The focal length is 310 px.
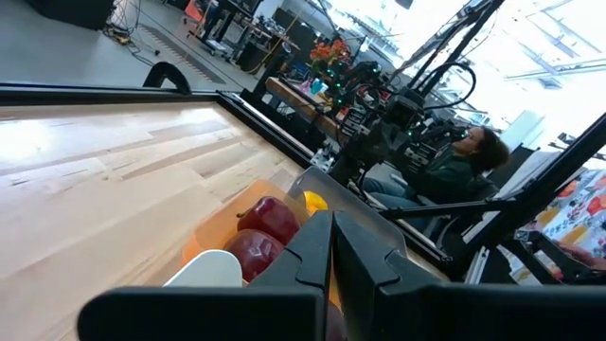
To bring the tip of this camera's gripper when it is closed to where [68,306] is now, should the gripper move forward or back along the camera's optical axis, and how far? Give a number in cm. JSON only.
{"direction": "forward", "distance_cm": 9.9}

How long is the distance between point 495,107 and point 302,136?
13.615ft

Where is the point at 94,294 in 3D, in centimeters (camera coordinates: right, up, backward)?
(-15.6, -9.0, -22.5)

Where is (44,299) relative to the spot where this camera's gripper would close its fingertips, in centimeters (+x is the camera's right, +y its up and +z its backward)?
(-18.4, -6.6, -9.3)

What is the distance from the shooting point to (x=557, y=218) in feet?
9.413

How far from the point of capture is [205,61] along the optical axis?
4.981m

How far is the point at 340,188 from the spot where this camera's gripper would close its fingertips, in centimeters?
41.8

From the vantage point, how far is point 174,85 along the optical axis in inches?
26.51

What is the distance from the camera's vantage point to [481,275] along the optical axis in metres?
0.686

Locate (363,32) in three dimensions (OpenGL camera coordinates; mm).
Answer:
(924, 2230, -4851)

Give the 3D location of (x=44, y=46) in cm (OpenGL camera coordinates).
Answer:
(-198.1, 96.3, -231.5)

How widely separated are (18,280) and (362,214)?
43.5 cm

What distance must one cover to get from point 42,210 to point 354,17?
5326 millimetres

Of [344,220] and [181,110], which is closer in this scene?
[344,220]

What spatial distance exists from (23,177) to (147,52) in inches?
156.22

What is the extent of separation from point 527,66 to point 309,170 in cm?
523.5

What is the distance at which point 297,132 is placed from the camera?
1.753 metres

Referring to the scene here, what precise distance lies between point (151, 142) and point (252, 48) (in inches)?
225.63

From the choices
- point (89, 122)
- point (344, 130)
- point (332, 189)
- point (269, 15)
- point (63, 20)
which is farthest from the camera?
point (269, 15)

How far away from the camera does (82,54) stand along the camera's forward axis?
2.615 metres

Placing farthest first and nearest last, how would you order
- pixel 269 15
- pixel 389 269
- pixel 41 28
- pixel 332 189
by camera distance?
1. pixel 269 15
2. pixel 41 28
3. pixel 332 189
4. pixel 389 269

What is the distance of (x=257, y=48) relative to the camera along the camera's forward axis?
563.8 cm

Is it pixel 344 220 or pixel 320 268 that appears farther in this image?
pixel 344 220

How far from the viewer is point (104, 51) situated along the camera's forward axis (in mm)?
2929

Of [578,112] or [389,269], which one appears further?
[578,112]

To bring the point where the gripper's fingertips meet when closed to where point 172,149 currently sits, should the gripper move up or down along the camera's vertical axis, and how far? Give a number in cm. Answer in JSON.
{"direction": "up", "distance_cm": 5.5}

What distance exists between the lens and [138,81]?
284.9 cm
